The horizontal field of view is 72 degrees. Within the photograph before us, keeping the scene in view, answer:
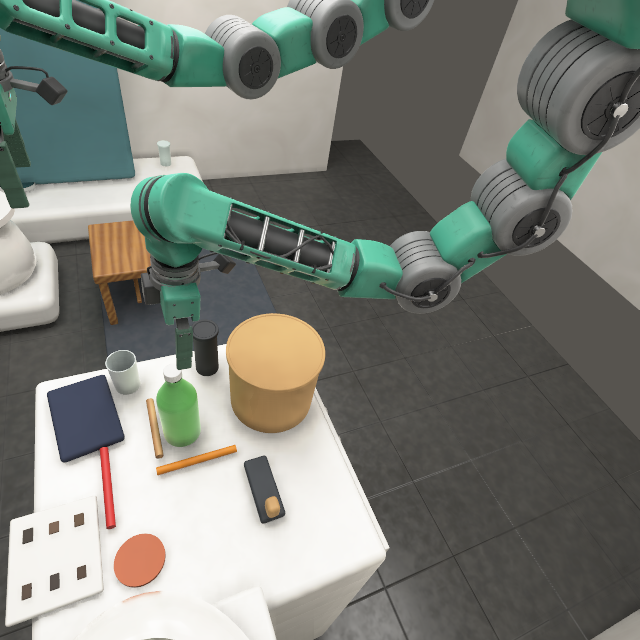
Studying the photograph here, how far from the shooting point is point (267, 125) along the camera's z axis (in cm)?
312.3

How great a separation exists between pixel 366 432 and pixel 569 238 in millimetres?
2335

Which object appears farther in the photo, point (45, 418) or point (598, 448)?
point (598, 448)

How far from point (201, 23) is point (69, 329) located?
6.144 ft

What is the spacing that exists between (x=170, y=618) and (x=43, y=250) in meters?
2.165

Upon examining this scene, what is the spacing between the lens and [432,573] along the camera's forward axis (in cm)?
161.7

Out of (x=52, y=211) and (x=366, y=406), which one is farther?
(x=52, y=211)

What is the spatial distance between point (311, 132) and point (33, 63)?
5.784 feet

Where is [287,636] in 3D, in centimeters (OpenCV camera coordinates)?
(-8.1, 79.3, 110.7)

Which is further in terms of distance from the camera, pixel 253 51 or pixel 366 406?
pixel 366 406

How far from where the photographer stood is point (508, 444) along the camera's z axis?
204.1cm

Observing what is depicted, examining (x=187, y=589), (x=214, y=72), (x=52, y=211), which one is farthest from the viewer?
(x=52, y=211)

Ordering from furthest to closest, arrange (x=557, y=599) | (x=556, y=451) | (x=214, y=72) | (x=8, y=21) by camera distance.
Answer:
(x=556, y=451) → (x=557, y=599) → (x=214, y=72) → (x=8, y=21)

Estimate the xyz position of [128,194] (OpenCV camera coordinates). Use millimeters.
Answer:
(-1127, -738, 2602)

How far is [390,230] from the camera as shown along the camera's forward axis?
3.118 metres

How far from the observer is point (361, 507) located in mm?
893

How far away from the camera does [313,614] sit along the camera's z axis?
1000 millimetres

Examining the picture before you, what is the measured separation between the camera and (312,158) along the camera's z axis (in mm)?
3451

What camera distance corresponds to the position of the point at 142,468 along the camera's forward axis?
88.5 cm

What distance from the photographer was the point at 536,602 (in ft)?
5.246

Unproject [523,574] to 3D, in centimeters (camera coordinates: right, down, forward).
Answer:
(76.3, 95.5, 165.9)

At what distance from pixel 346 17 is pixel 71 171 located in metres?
2.366

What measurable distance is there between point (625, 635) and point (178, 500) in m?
1.409
